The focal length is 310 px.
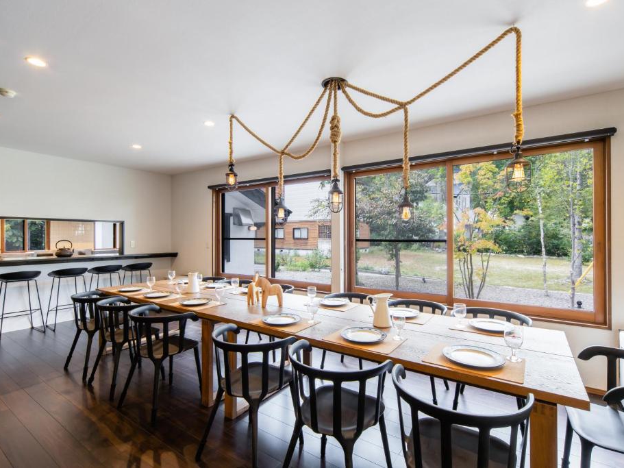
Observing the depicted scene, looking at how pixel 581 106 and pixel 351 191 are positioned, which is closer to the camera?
pixel 581 106

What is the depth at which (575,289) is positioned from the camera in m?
2.82

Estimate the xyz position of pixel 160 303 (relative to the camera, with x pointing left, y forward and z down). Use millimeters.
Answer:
(1380, 2919, 633)

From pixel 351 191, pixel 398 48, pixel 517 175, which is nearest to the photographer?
pixel 517 175

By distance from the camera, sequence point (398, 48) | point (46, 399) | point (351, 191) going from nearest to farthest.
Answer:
point (398, 48) → point (46, 399) → point (351, 191)

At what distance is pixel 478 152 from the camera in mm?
3127

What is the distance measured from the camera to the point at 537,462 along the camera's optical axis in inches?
48.8

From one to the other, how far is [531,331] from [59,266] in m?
6.06

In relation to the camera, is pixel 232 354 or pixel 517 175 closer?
pixel 517 175

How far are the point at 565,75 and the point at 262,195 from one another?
410 cm

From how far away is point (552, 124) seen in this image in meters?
2.78

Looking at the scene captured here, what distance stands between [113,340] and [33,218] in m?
3.32

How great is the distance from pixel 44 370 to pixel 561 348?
14.4 feet

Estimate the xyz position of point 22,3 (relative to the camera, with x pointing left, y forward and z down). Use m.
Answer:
(1.55, 1.74, -1.24)

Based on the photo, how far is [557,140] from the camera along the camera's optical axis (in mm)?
2724

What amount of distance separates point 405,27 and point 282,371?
2249 millimetres

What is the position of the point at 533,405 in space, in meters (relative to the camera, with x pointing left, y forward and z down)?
(-0.84, 1.14, 0.65)

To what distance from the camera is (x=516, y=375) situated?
1.37m

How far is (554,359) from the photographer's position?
154 cm

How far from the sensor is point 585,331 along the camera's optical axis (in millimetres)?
2663

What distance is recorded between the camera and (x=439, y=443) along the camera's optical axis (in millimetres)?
1388

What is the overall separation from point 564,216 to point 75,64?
168 inches
